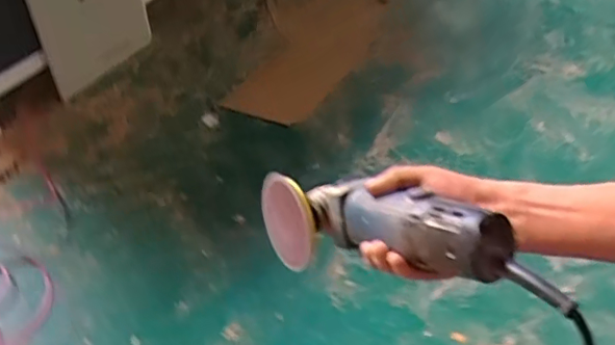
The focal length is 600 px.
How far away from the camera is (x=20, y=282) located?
1.594m

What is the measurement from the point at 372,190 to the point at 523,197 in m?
0.135

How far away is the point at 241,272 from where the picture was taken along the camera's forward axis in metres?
1.706

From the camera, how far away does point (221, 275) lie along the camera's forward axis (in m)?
1.695

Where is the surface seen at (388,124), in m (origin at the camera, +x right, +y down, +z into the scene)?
(0.283, -0.169, 2.113)

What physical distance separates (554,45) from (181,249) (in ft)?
5.799

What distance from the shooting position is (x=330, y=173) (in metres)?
1.878

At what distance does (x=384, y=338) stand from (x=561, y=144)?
1.049 m

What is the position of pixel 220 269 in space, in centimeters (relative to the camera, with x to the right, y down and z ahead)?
(-24.8, 27.6, 170.9)

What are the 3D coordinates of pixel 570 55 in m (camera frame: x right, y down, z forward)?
(1.078, -0.479, 2.484)

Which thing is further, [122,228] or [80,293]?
[122,228]

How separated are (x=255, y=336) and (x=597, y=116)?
1.496 meters

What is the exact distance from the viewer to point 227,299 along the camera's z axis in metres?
1.617

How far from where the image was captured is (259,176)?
1.965 meters

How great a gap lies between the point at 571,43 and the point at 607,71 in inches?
8.55

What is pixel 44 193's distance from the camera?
1.841m

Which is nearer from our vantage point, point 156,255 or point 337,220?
point 337,220

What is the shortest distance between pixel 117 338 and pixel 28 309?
28.8cm

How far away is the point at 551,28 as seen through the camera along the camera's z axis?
2706mm

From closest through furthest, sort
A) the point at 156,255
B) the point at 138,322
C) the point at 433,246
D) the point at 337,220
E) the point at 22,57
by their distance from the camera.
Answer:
1. the point at 433,246
2. the point at 337,220
3. the point at 138,322
4. the point at 156,255
5. the point at 22,57

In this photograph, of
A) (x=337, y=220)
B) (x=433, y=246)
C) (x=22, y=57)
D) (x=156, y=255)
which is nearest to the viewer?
(x=433, y=246)

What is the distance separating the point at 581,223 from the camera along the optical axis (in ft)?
1.623

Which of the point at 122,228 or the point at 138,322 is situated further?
the point at 122,228
